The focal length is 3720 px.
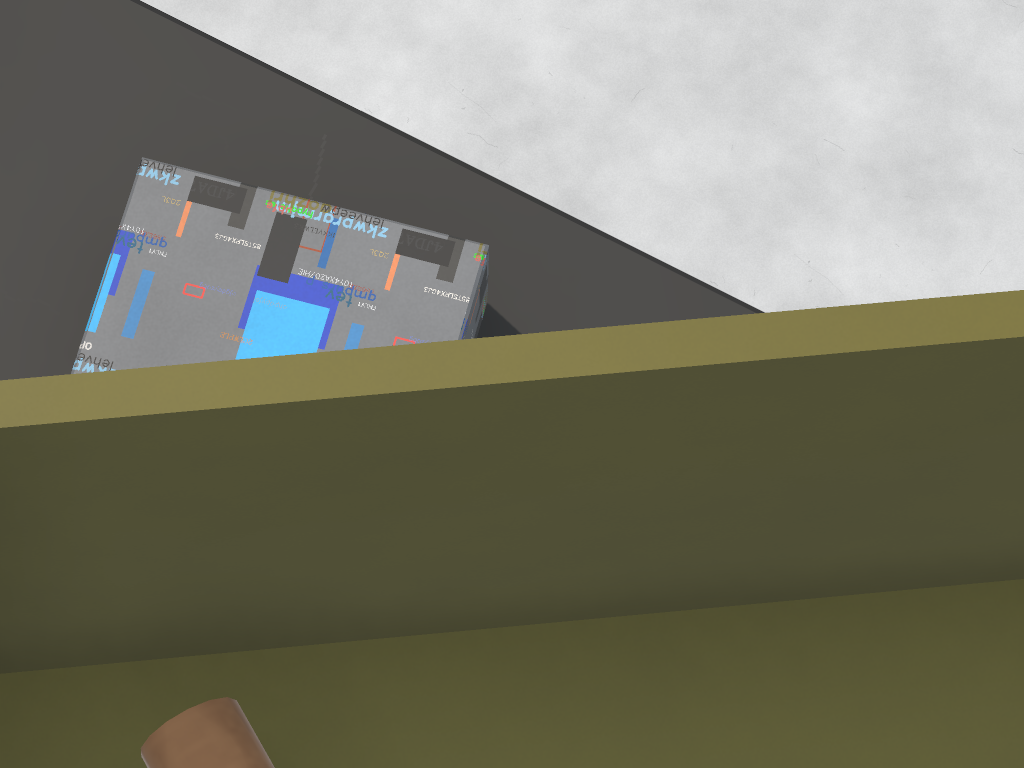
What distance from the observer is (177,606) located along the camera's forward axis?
0.84 metres

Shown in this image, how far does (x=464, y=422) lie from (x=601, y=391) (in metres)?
0.03

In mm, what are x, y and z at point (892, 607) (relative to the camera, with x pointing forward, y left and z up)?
(882, -90, -53)

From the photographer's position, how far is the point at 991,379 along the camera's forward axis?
0.75 m

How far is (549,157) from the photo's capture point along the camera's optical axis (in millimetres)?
1827

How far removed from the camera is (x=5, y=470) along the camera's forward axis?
2.427 ft

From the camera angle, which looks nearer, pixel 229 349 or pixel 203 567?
pixel 203 567

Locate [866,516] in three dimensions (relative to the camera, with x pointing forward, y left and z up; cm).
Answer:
(82.6, -7.9, -2.9)

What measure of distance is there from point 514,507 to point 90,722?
13.4 centimetres

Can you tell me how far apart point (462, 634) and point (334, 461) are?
13.2cm

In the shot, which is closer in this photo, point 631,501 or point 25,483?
point 25,483

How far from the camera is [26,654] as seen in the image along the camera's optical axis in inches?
33.85

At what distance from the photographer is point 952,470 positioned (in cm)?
80.1

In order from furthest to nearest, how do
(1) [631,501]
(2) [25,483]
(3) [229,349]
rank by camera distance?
(3) [229,349] > (1) [631,501] > (2) [25,483]

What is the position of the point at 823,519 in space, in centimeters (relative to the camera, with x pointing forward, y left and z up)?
(82.5, -6.9, -3.0)

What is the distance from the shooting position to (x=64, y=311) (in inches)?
35.72

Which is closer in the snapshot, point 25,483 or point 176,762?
point 25,483

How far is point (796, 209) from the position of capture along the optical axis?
1820mm

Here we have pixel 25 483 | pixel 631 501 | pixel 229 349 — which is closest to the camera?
pixel 25 483

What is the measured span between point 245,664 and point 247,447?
143 mm

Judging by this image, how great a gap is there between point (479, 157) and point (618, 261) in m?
0.92

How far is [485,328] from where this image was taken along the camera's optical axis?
90.8 centimetres

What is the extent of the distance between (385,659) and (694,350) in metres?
0.18
